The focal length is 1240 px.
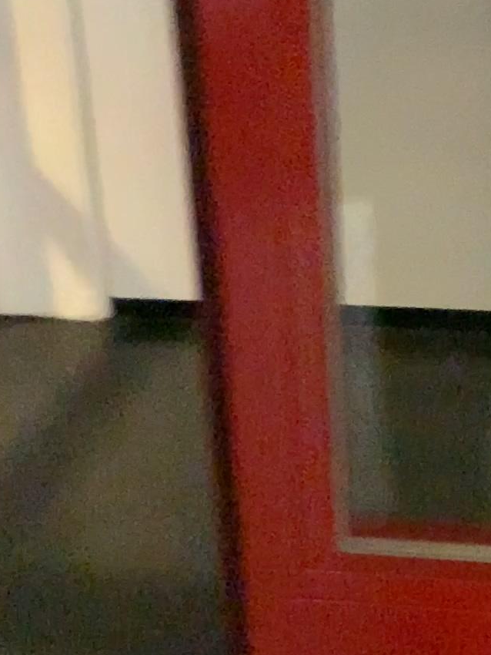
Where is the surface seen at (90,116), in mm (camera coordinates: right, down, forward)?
(-449, -611, 3609)

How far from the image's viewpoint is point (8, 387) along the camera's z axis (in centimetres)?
346

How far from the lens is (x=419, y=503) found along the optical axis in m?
2.76

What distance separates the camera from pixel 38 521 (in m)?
2.83

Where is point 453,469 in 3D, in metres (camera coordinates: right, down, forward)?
(0.48, 0.33, 2.87)

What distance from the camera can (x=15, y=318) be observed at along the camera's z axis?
154 inches

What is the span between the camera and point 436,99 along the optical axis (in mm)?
1524

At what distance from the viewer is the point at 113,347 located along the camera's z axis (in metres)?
3.65

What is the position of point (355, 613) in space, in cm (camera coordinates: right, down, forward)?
(7, 17, 74)

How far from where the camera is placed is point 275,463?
0.73 metres

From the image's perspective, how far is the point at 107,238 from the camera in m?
3.73

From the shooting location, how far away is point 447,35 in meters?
1.52
